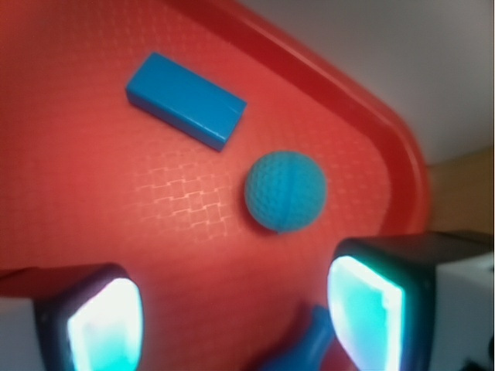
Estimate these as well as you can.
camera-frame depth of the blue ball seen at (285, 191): 11.2 cm
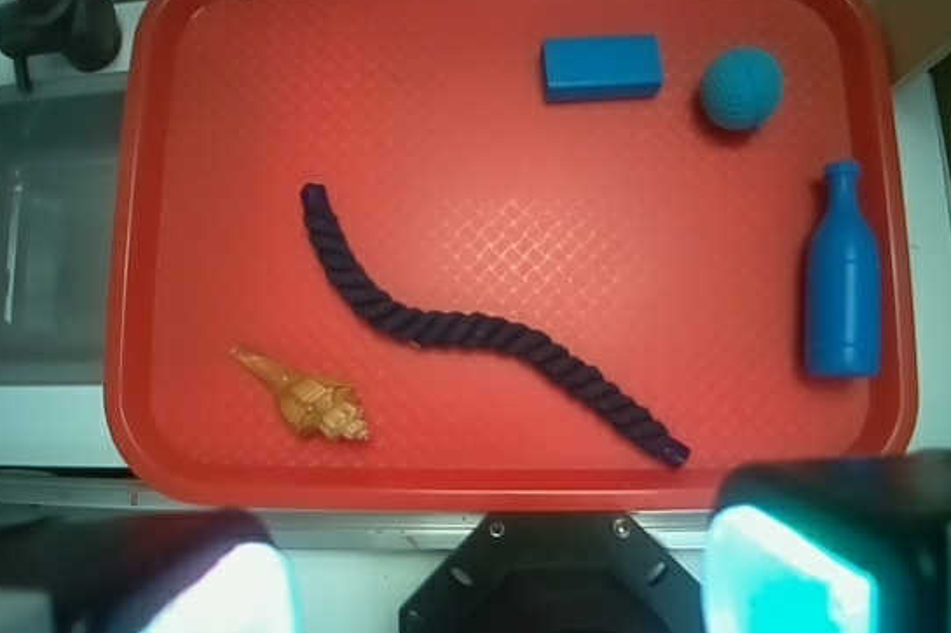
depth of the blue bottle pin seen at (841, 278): 27.5 cm
